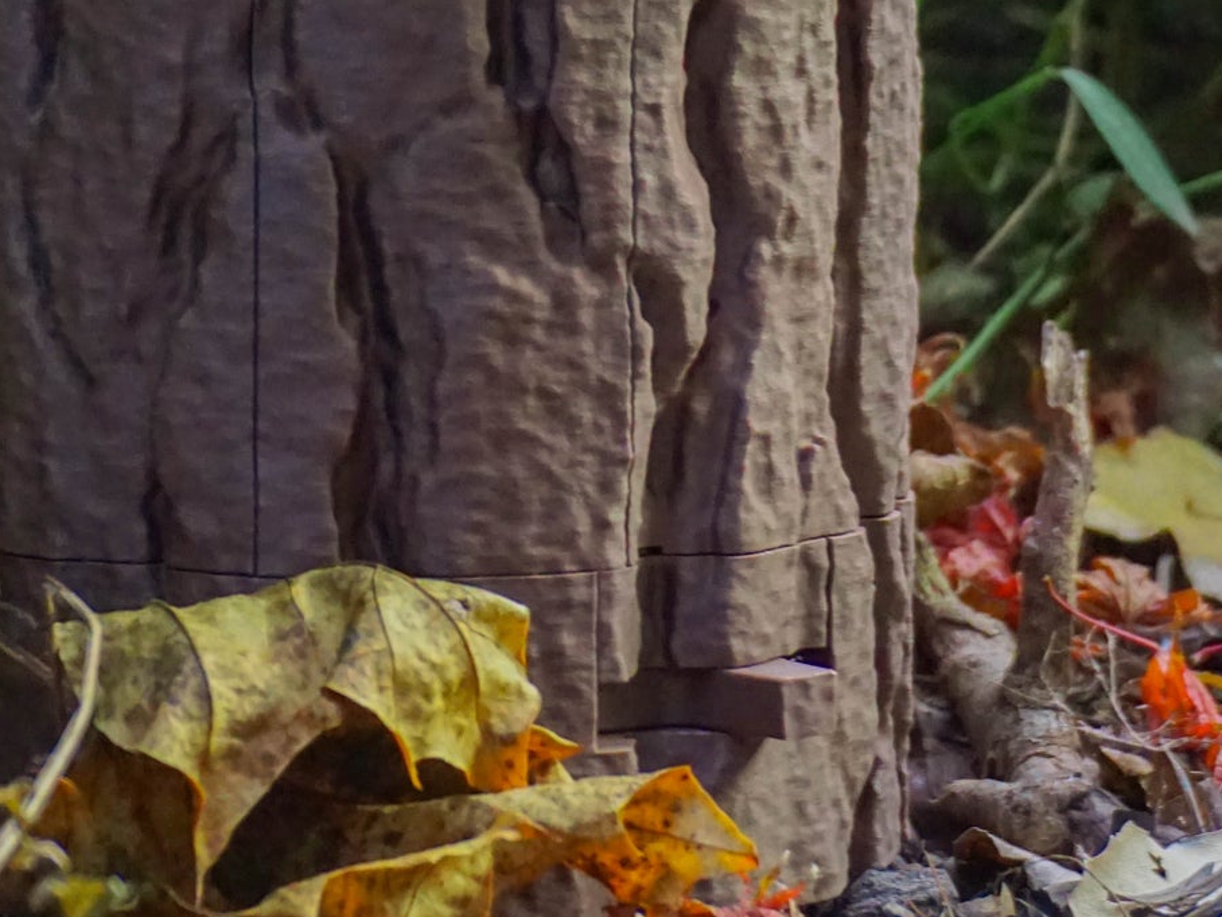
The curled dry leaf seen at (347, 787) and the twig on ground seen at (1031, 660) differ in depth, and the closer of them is the curled dry leaf.
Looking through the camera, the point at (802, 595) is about 65.1 cm away.
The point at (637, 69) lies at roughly 62.8 cm from the camera.
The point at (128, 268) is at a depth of 62.7 cm.
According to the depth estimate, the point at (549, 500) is 62.6 cm from the camera.
